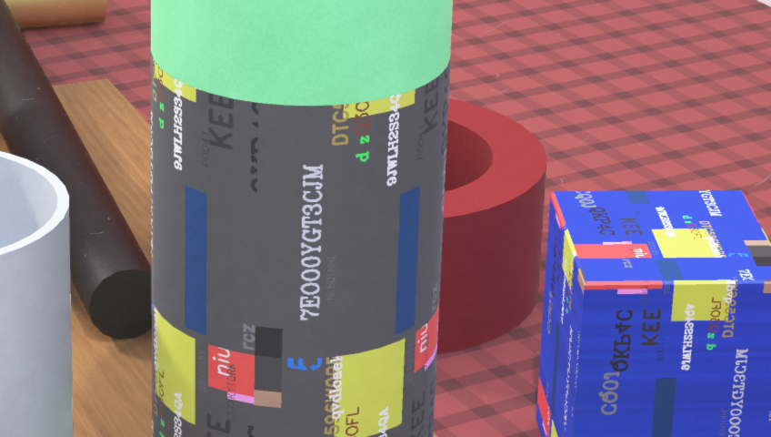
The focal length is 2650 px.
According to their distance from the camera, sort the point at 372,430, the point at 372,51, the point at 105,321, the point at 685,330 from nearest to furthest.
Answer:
the point at 372,51
the point at 372,430
the point at 685,330
the point at 105,321

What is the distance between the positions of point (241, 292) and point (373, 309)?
0.111 ft

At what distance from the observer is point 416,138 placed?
65.8 centimetres

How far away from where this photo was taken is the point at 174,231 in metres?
0.669

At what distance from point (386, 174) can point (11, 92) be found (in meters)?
0.356

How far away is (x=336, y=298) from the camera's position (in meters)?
0.662

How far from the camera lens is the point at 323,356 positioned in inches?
26.28

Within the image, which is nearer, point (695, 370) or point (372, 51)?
point (372, 51)

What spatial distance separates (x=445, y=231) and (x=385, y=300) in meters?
0.166

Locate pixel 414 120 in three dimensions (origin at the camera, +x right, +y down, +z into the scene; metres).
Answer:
(0.007, -0.024, 0.655)

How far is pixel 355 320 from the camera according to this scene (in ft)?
2.185

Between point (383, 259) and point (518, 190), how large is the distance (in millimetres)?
194

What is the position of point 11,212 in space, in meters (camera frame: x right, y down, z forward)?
(-0.105, -0.002, 0.744)

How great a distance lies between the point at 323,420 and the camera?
67.5cm

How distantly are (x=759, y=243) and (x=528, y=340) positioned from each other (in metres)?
0.130

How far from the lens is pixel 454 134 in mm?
904

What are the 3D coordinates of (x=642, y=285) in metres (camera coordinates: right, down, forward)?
(0.070, 0.018, 0.726)

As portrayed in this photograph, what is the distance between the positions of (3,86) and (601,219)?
309 mm

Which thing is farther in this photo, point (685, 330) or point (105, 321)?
point (105, 321)

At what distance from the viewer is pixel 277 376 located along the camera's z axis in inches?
26.34

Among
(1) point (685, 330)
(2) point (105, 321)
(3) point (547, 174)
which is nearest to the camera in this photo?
(1) point (685, 330)

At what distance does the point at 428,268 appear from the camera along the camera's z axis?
68.0 centimetres
